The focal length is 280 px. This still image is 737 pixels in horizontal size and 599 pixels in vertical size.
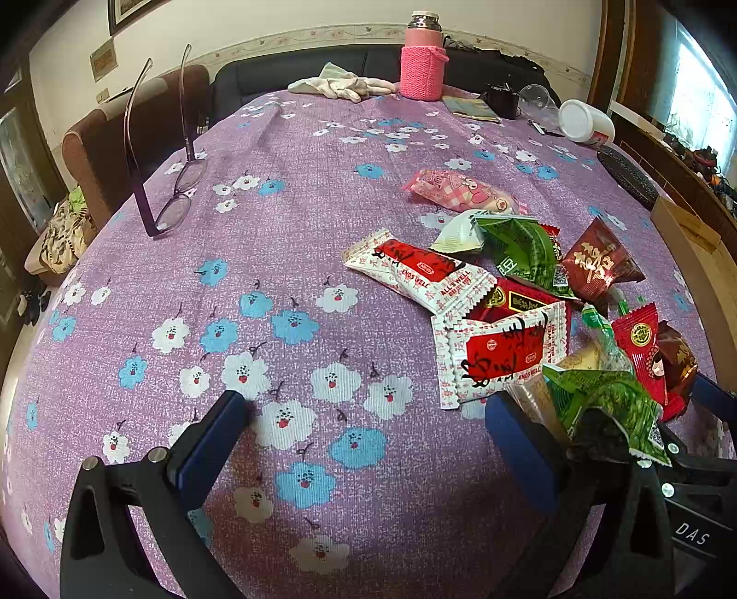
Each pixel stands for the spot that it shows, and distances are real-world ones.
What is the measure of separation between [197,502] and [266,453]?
0.141 feet

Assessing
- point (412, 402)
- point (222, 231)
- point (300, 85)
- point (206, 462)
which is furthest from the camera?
point (300, 85)

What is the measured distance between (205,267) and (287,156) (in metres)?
0.154

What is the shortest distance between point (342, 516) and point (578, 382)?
4.21 inches

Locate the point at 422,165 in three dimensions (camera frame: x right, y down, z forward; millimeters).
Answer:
(51, -133, 232)

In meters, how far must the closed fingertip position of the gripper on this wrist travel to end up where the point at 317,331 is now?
0.034

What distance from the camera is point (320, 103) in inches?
15.28

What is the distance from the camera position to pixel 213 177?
0.228 meters

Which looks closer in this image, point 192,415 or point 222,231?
point 192,415

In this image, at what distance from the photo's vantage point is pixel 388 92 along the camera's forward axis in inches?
15.93

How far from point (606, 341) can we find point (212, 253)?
0.236 m

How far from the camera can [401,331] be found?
13.5cm

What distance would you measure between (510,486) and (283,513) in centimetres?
9.2

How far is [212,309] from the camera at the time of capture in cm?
14.1

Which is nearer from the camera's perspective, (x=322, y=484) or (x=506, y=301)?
(x=322, y=484)

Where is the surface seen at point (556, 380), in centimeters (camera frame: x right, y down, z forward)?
(8.0, 2.9, 9.7)

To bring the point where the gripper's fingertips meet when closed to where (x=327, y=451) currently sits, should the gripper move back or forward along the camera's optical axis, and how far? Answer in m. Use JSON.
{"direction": "back", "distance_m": 0.028}

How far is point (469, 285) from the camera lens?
4.91 inches

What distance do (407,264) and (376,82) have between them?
49.1 centimetres

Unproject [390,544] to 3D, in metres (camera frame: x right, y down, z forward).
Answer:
(0.009, 0.088, 0.079)

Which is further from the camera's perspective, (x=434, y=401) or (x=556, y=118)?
(x=556, y=118)

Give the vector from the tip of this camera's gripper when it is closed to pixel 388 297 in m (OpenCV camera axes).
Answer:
(0.012, -0.041, 0.016)

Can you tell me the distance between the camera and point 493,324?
0.373 ft

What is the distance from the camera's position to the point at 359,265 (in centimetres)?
15.1

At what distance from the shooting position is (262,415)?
110 mm

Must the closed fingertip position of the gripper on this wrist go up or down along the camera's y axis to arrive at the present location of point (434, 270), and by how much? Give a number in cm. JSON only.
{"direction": "up", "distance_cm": 5.3}

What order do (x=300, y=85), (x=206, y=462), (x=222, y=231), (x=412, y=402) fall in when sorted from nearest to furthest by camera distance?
(x=206, y=462)
(x=412, y=402)
(x=222, y=231)
(x=300, y=85)
